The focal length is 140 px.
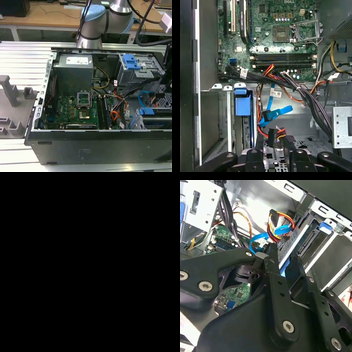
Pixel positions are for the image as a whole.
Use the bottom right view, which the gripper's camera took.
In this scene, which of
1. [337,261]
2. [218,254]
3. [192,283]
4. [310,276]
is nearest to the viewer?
[192,283]

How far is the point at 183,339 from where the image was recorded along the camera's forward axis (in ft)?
1.126

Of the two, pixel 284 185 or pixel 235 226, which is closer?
pixel 284 185

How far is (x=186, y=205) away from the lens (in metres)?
0.179

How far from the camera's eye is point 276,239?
0.184 metres

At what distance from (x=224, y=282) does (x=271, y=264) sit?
0.037 m

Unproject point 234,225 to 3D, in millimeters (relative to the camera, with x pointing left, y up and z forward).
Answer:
(59, 78, 272)

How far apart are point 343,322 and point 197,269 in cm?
9.8

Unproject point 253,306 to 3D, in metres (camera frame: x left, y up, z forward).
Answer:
(0.007, -0.021, 0.073)

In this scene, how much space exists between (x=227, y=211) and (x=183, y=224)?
0.062 meters

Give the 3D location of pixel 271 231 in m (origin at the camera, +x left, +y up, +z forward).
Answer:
(-0.009, 0.052, 0.213)

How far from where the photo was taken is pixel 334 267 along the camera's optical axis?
0.827 ft

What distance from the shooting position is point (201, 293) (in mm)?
63

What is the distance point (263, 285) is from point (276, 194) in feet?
0.902

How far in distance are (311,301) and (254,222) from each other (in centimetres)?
28.8

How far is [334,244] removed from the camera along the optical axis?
28.7cm

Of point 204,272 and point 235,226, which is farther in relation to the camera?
point 235,226

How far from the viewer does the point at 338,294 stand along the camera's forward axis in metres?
0.221

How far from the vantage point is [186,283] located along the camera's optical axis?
0.210ft

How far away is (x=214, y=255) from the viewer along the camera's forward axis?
0.296ft

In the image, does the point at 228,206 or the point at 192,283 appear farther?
the point at 228,206

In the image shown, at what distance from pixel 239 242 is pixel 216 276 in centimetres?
22.2

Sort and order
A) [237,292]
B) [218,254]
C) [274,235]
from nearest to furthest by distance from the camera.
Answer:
[218,254]
[274,235]
[237,292]
